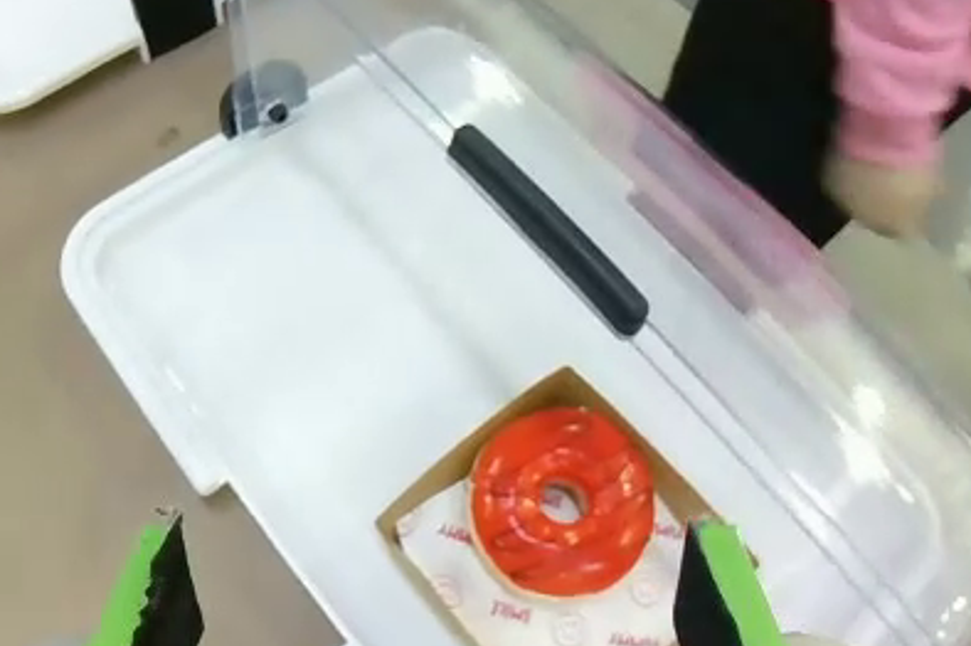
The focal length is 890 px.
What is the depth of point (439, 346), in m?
0.48
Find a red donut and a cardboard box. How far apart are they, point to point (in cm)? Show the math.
Red donut: at (568, 452), depth: about 41.9 cm
Cardboard box: at (560, 388), depth: about 44.6 cm
Gap in the image plane: about 2.8 cm
Depth gap = 44.6 - 41.9 = 2.7 cm
Total distance = sqrt(gap in the image plane^2 + depth gap^2) = sqrt(2.8^2 + 2.7^2) = 3.9 cm
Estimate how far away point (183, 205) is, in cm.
50.4
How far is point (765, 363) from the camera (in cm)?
29.1
